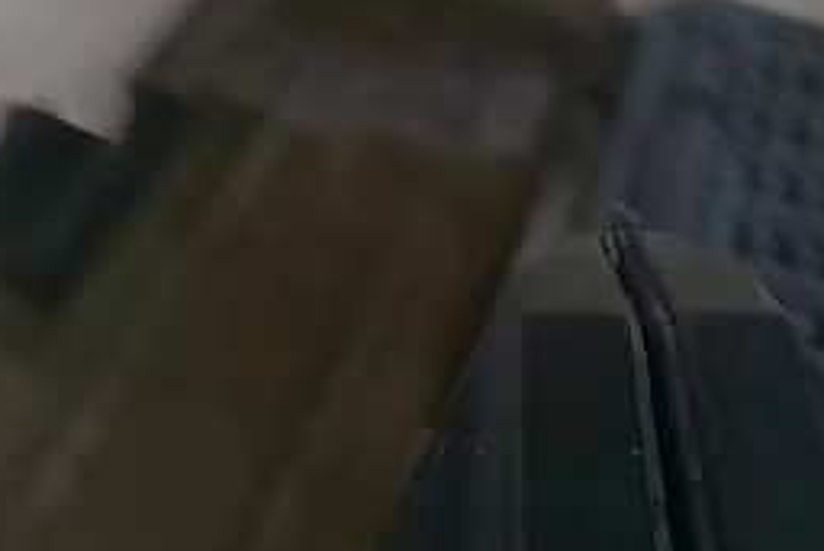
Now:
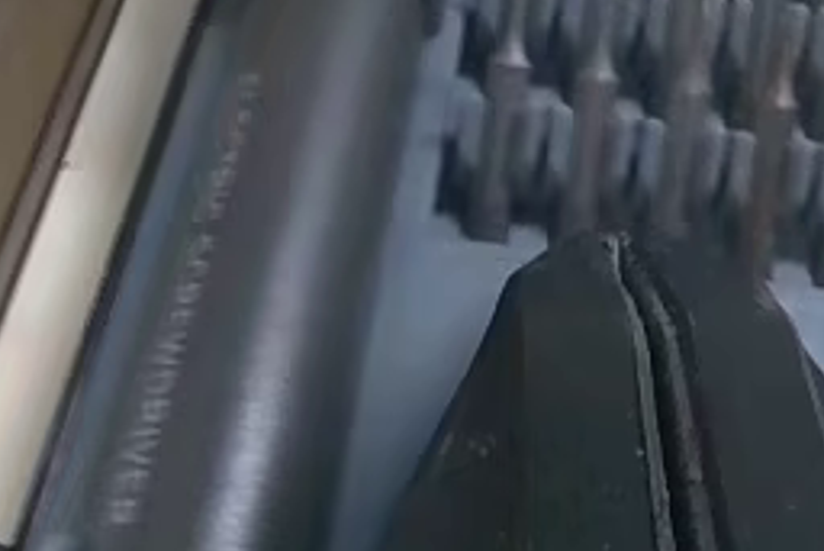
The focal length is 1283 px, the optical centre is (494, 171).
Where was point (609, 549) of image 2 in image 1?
on the gripper
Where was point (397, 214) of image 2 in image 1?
out of view
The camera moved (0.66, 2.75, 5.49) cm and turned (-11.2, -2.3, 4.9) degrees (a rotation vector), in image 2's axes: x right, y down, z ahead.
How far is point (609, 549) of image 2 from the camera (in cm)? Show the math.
Match in image 1: it moves with the camera, so can't triangulate
Estimated depth ≈ 6.1 cm
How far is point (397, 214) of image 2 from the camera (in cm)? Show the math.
Match in image 1: out of view, so can't triangulate
Estimated depth ≈ 10.7 cm
